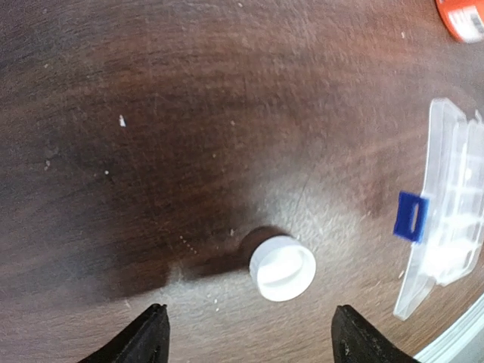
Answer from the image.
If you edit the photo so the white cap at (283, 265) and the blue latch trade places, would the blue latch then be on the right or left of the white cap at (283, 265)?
left
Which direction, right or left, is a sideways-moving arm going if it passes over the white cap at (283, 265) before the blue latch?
right
